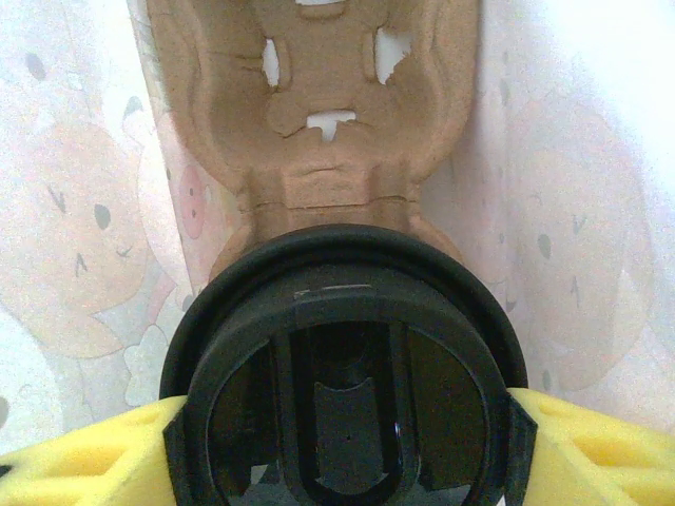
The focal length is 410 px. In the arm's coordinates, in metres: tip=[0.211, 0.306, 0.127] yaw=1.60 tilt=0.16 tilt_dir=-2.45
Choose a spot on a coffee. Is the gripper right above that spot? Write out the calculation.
Coffee: pixel (348, 348)
Going straight down, the gripper lands at: (348, 414)
Error right in the image ≈ 0.002 m
Error up in the image ≈ 0.020 m
Image right, in the arm's axes = (cos(yaw), sin(yaw)) = (cos(1.60), sin(1.60)) = (-0.029, 1.000)
Image up, in the arm's axes = (-sin(yaw), cos(yaw)) = (-1.000, -0.029)
Move = error right × image right + error up × image up = 0.002 × (-0.029, 1.000) + 0.020 × (-1.000, -0.029) = (-0.020, 0.001) m
Goal = tip + move = (0.211, 0.306) + (-0.020, 0.001) = (0.191, 0.307) m
Distance to move = √((-0.020)² + 0.001²) = 0.02002 m
Lined up (within 0.02 m)? 0.02002 ≥ 0.02, so no
